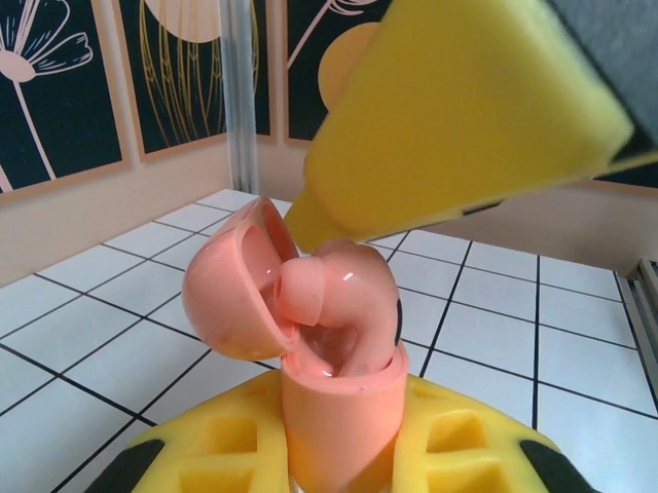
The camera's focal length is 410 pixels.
Check if the point at <71, 396> is closer to camera than the pink charging case at <334, 412>. Answer: no
What distance separates the lid at <231, 298> from the camera, in centimeters? Answer: 6.7 centimeters
How far into the scene is the point at <197, 298>, counting from the camera, in centimeters? Answer: 6.9 centimeters
Work out how far the point at <352, 178> is from the camera's viewpoint. Give it in centimeters. Answer: 5.9 centimeters
Say the depth of the point at <500, 92>. Give it in centimeters. Answer: 4.6 centimeters
Which is more close to camera, the point at <106, 440> or the point at <234, 404>? Answer: the point at <234, 404>
If I drew a straight line from the lid at <231, 298> to the point at <500, 92>, how long would it be, in centimeters? Answer: 4.9 centimeters
